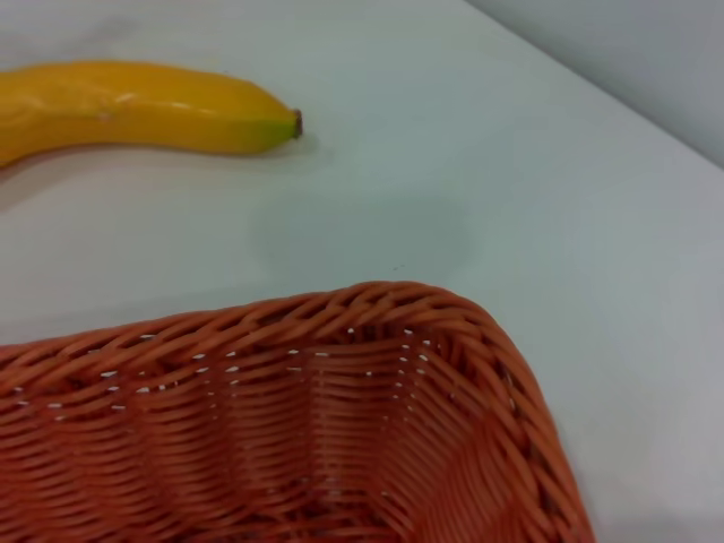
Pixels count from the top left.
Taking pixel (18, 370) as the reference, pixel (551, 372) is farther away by 99 mm.
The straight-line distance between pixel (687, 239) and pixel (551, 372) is 93 mm.
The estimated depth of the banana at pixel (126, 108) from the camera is 282 mm.
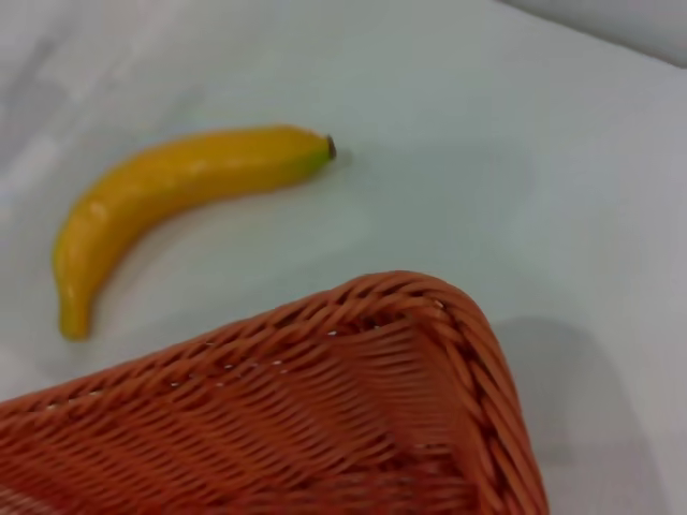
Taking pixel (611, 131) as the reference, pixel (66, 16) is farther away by 162 mm.
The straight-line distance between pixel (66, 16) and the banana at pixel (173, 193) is 244 mm.
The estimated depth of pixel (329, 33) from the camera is 423 mm.
